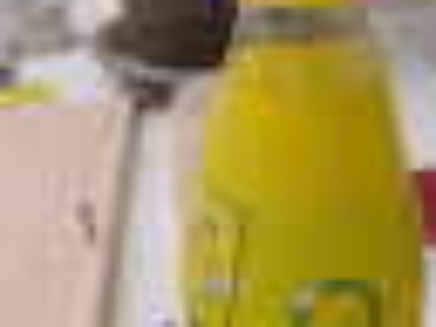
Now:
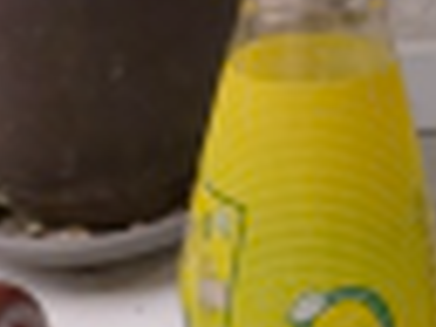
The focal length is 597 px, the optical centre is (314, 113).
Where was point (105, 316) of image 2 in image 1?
hidden
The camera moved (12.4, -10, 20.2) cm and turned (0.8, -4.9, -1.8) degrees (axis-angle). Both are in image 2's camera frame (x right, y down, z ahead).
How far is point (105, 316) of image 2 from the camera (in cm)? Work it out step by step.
Match in image 1: hidden, so can't triangulate
Depth ≈ 30.5 cm
